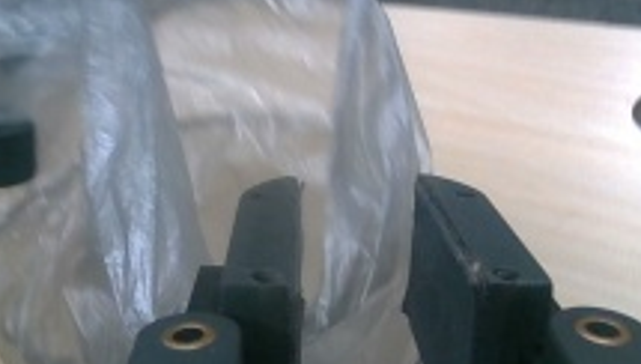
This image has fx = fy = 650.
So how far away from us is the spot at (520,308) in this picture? approx. 7.7 cm
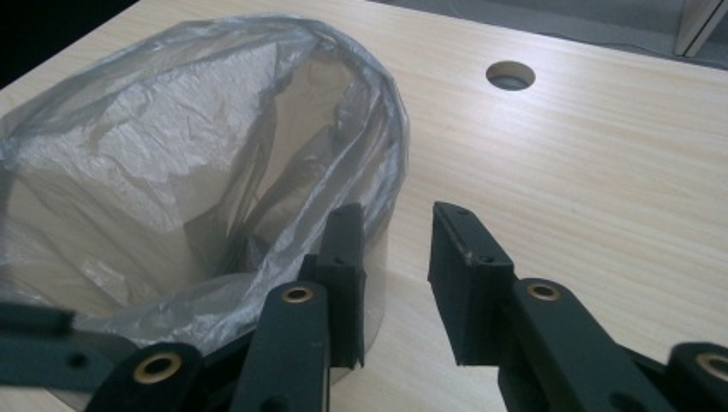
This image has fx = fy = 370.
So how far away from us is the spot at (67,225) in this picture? approx. 14.6 cm
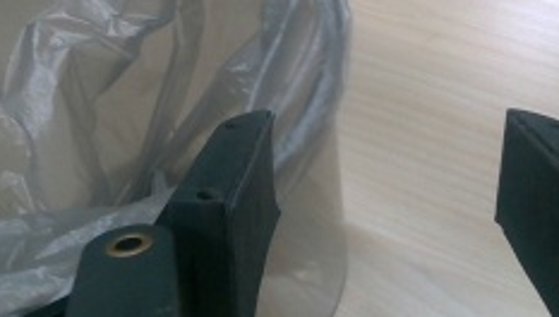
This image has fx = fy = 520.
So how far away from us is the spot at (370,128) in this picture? approx. 32.5 cm
